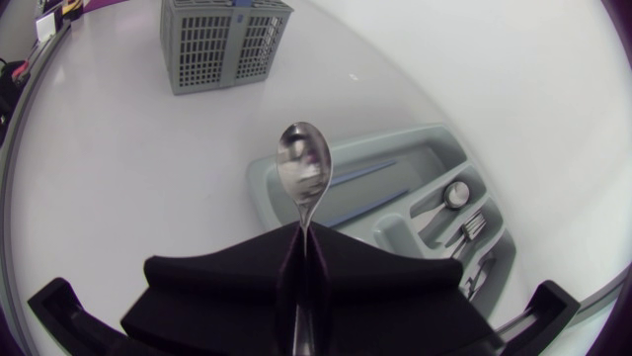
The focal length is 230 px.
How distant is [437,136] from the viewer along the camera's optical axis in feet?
1.159

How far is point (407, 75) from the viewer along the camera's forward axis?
1.970 ft

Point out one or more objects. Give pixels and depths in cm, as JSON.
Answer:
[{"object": "basket", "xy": [222, 40], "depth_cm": 21.2}, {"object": "organizer", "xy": [396, 202], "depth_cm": 20.7}]

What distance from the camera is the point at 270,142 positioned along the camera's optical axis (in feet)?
0.834

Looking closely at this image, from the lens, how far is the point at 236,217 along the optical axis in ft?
0.626

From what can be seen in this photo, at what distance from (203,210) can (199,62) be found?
0.168 meters

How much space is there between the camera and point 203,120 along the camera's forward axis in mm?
237

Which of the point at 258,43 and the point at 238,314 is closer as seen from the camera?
the point at 238,314

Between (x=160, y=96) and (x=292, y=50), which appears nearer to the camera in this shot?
(x=160, y=96)

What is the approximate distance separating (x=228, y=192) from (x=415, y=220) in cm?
22.1

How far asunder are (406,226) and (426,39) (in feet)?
1.919

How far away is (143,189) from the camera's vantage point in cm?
16.8

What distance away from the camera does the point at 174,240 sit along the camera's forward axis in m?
0.157

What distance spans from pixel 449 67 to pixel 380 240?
54.7cm

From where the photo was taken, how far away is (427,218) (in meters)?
0.264

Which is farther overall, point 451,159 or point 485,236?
point 451,159

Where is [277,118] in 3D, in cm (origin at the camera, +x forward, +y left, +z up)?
(28.2, 3.7, 6.2)

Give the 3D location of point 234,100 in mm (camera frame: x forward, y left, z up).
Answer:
(274, 94, 86)
